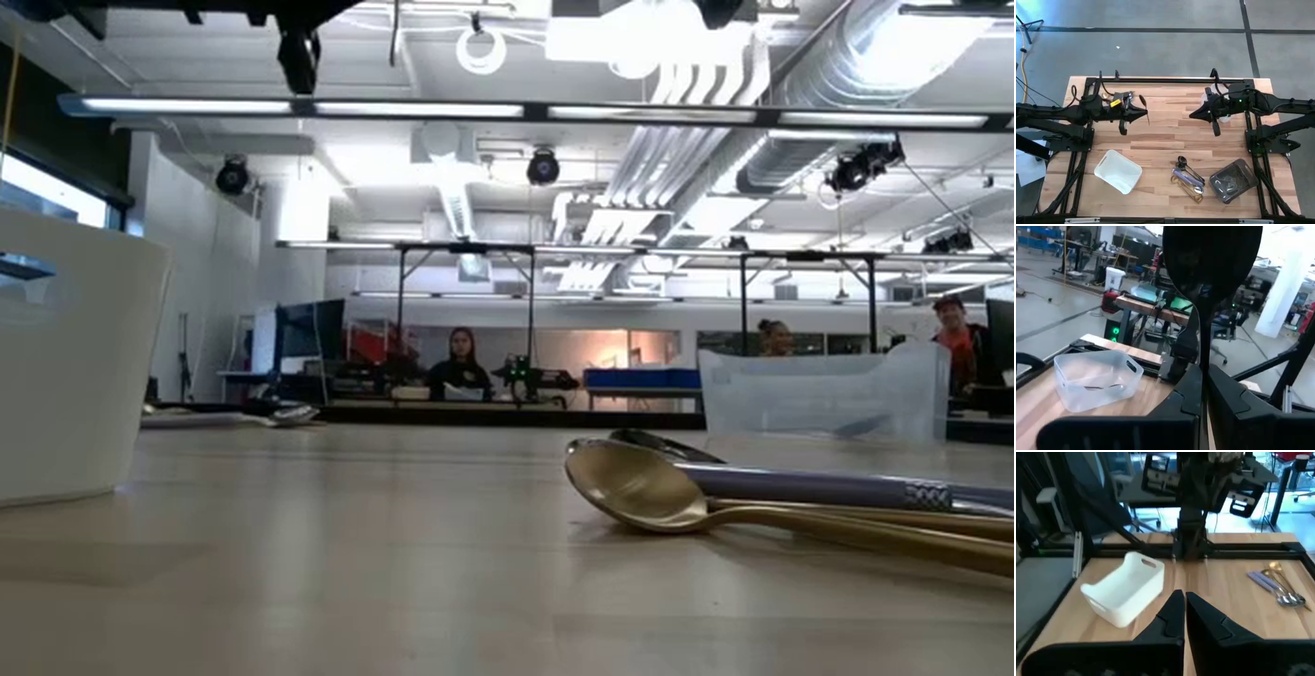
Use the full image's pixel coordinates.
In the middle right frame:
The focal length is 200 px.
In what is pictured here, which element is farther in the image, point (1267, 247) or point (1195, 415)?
point (1267, 247)

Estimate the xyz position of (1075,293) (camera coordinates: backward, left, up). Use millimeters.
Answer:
(-4599, 1961, 958)

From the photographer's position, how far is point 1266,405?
6.1cm

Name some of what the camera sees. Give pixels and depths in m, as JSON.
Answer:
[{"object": "dark spoon", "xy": [1211, 263], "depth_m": 0.093}]

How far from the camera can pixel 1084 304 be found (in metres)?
4.089

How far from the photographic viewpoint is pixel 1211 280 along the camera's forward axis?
0.315 feet

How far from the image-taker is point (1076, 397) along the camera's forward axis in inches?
18.39

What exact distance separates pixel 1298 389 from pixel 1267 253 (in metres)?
3.385

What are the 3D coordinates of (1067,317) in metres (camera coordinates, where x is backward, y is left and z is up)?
(-3.319, 1.529, 0.327)

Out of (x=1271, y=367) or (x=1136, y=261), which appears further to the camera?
(x=1136, y=261)

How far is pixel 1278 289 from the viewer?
4.571m

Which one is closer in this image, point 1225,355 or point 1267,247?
point 1225,355

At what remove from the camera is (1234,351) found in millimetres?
3556

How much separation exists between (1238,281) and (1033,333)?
2.979 m

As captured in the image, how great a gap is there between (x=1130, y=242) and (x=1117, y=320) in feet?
11.826

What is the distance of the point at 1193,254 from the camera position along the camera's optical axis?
0.093m

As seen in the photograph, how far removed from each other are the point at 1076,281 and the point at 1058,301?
166.4cm

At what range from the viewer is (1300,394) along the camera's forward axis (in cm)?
265.9
